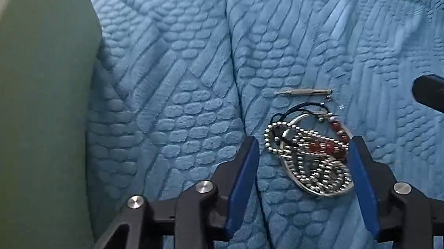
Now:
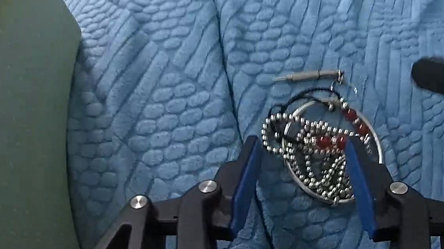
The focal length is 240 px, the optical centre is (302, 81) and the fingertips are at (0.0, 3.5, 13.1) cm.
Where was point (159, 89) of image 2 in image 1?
[178, 93]
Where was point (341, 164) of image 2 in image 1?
[327, 165]
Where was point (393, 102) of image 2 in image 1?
[372, 118]
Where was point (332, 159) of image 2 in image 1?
[319, 161]
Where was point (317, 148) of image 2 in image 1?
[308, 151]
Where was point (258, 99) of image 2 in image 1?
[262, 108]
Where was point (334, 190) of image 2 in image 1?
[320, 185]
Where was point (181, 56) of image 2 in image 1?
[198, 65]
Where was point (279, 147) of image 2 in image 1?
[278, 148]
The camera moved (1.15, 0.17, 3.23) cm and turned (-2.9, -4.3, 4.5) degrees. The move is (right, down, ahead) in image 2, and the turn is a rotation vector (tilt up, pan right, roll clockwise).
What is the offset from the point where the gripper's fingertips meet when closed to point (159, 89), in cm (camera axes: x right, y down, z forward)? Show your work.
Match in image 1: (178, 93)
Lens distortion: too large to triangulate
Depth by eye ≈ 12.5 cm
Right of the camera ≈ -8.5 cm
Down from the camera ≈ 0.5 cm
Offset = (right, down, depth) - fingertips = (-8.5, 0.5, 12.5) - (0.0, 3.5, 13.1) = (-8.5, -3.0, -0.6) cm
Would the fingertips close on that exact spot? no
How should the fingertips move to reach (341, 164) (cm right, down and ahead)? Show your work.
Match in image 1: (327, 165)
Lens distortion: small
Corrected for the turn = (327, 165) rotated by (2.9, 4.3, -4.5) degrees = (351, 150)
Parallax in y = 150 - 164 = -14 px
Pixels from centre = 150 - 81 = 69 px
Depth = (focal length · move down - pixels from centre · move ahead) / parallax = (240 · 0.17 - 69 · 3.23) / (-14) = (40.8 - 222.87) / (-14) = -182.07 / (-14) = 13.0 cm
Right of the camera ≈ 2.2 cm
Down from the camera ≈ 4.8 cm
Offset = (right, down, depth) - fingertips = (2.2, 4.8, 13.0) - (0.0, 3.5, 13.1) = (2.2, 1.3, -0.1) cm
Would the fingertips close on that exact spot? maybe
